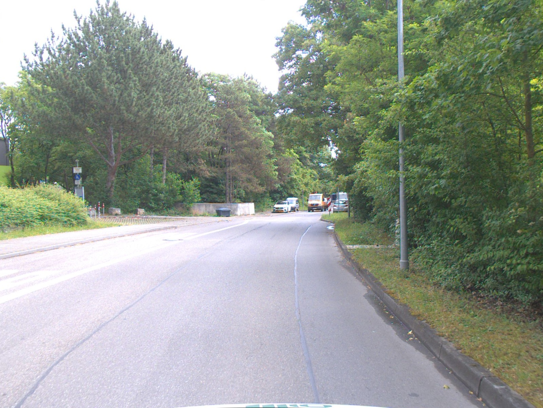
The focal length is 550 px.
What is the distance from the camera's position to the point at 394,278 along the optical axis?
899 centimetres

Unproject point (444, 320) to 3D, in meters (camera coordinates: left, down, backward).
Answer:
(-1.93, 1.23, -6.16)

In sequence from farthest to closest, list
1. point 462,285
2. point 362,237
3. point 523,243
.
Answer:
1. point 362,237
2. point 462,285
3. point 523,243

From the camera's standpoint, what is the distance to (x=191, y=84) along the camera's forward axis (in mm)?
41660

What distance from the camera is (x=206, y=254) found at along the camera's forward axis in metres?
14.9

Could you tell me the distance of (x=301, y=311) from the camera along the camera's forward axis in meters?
7.49

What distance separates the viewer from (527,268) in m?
6.19

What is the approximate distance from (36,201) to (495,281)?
20.3m

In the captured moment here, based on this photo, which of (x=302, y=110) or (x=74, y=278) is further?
(x=302, y=110)

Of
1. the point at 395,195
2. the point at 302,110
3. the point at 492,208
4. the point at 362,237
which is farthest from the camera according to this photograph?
the point at 302,110

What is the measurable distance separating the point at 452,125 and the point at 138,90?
3001 centimetres

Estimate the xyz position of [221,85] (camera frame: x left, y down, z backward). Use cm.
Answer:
(568, -1276, -6192)

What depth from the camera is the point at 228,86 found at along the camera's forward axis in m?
54.5

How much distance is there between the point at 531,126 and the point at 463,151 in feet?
2.92

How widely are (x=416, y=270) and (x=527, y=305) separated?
3.28 m

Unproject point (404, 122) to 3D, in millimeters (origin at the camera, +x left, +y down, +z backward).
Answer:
(-2098, -1223, -8706)

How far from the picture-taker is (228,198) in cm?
5476

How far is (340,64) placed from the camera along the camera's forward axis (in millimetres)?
11440

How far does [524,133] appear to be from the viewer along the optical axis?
7.49m

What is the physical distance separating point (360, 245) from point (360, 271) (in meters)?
4.60

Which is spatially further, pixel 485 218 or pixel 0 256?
pixel 0 256

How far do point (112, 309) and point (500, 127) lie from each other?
19.2 ft

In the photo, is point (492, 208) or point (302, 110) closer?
point (492, 208)
